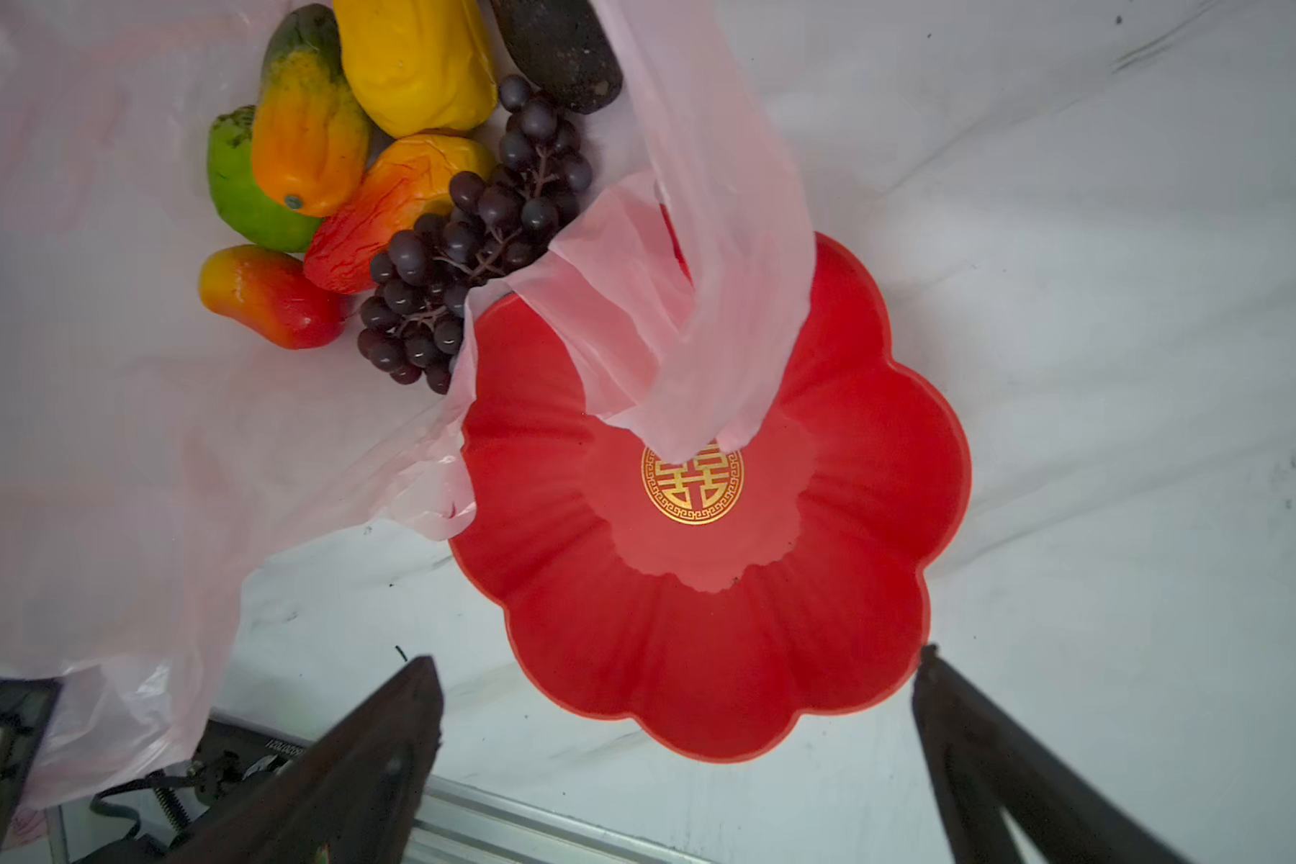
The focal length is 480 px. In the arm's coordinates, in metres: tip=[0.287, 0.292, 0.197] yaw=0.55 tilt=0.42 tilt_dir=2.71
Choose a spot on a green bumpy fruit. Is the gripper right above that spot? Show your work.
Green bumpy fruit: at (270, 226)
Spot straight below the gripper: (745, 467)
Error right in the picture ≈ -0.256 m
Error up in the picture ≈ 0.122 m
Picture right, in the arm's axes = (cos(yaw), sin(yaw)) = (cos(0.55), sin(0.55)) = (0.853, 0.523)
Picture up, in the arm's axes = (-sin(yaw), cos(yaw)) = (-0.523, 0.853)
Move = error right × picture right + error up × picture up = -0.256 × (0.853, 0.523) + 0.122 × (-0.523, 0.853) = (-0.282, -0.030) m
New position = tip + move = (0.287, 0.292) + (-0.282, -0.030) = (0.005, 0.262) m
Distance to move = √((-0.282)² + (-0.030)²) = 0.284 m
Lined up (within 0.02 m)? 0.284 ≥ 0.02, so no
